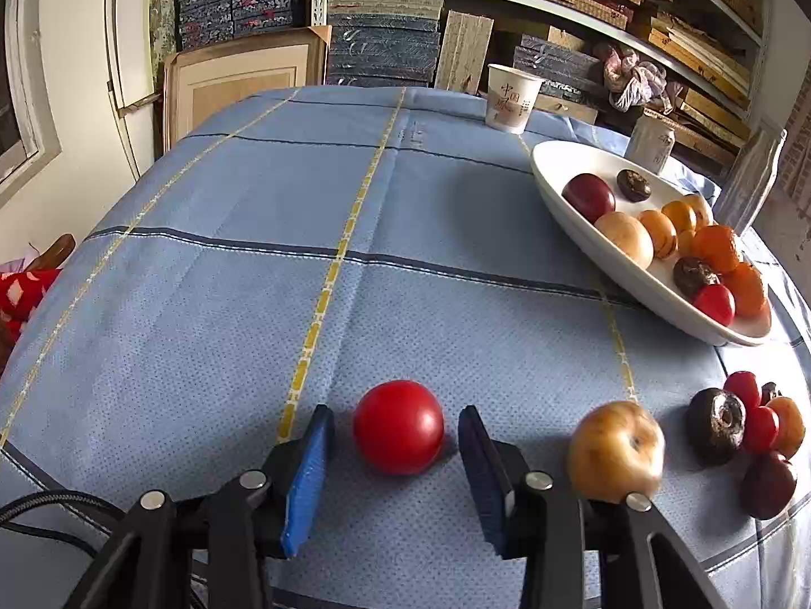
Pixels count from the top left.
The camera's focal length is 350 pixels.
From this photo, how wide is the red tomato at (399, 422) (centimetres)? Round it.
Roughly 3cm
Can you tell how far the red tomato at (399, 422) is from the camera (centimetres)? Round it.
Roughly 11cm
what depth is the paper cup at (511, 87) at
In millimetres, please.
Roughly 320mm
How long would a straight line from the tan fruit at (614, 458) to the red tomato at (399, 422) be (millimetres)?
Roughly 75mm
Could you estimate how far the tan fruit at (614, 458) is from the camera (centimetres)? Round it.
Roughly 9cm
